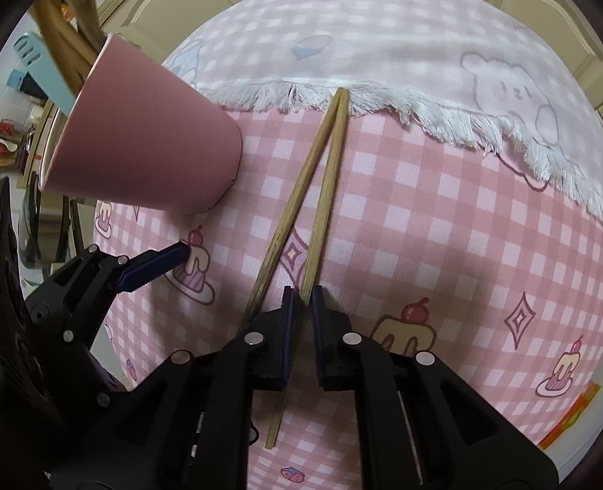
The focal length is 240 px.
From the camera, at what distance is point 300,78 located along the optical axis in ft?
0.413

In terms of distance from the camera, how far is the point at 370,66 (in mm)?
112

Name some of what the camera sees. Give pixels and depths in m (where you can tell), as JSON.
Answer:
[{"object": "orange packet", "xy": [570, 415]}, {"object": "cup", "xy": [148, 143], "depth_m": 0.081}]

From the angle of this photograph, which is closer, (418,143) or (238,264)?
(418,143)

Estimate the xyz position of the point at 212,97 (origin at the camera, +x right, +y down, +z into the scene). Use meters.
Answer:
(-0.069, -0.112, 0.147)

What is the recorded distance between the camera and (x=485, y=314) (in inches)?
3.86

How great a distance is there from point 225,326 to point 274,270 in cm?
5.5

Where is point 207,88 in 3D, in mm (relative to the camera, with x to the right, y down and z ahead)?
(-77, -126, 150)

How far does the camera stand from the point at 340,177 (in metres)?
0.123

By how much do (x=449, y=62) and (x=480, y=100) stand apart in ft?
0.110

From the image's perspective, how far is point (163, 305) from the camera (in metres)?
0.167

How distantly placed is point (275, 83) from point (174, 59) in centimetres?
16.2

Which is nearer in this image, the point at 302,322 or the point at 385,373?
the point at 385,373

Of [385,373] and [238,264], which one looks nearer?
[385,373]

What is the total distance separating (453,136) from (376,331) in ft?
0.377

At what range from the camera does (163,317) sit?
16.8 cm

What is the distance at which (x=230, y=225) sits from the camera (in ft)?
0.476

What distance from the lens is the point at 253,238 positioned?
14.0 cm
